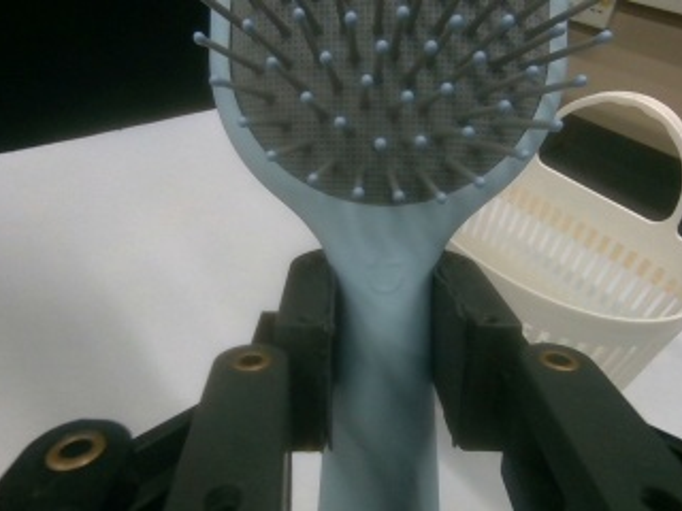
What's the distance from my viewpoint to point (320,216) (centimeters)? Round it. Don't use digits. nine centimetres
Say the depth of point (226,331). I need it in centimeters. Round it. Don't use digits. twenty-nine centimetres
Quick sanity check: point (610,213) more than 16 centimetres out from the camera? True or false? true
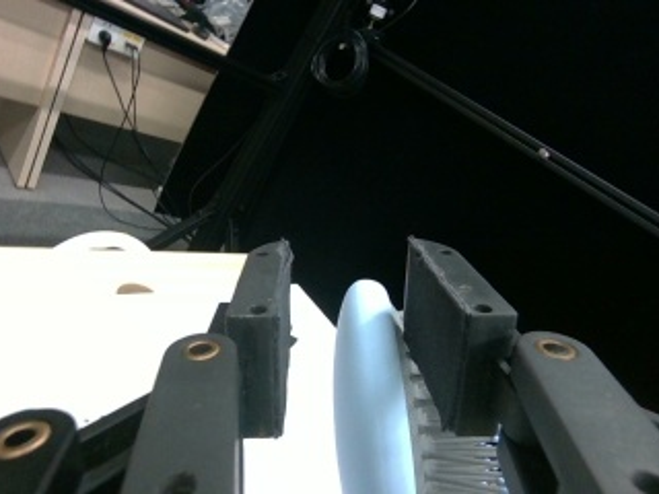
What's the distance from my viewpoint to point (204,165) (centimeters)? Round it. Don't use digits. one hundred fifty centimetres
Say the depth of point (276,91). I need it in centimeters. Round it. Don't use digits. one hundred thirty-three centimetres
Quick sanity check: point (419,122) more than 200 centimetres out from the camera? True or false? false
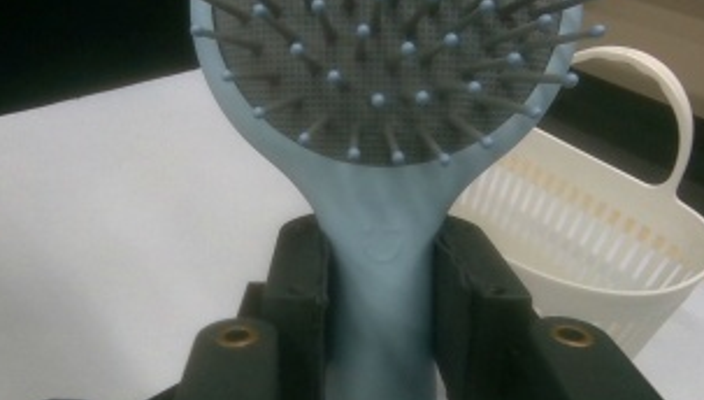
What's the distance from my viewpoint to point (684,382) (centimeters)? Round it. Don't use digits. twenty-nine centimetres
Say the depth of point (537,189). I need it in centimeters. Round it. Don't use digits. thirty-one centimetres
Quick sanity check: point (228,63) more than 3 centimetres out from the camera? True or false? true
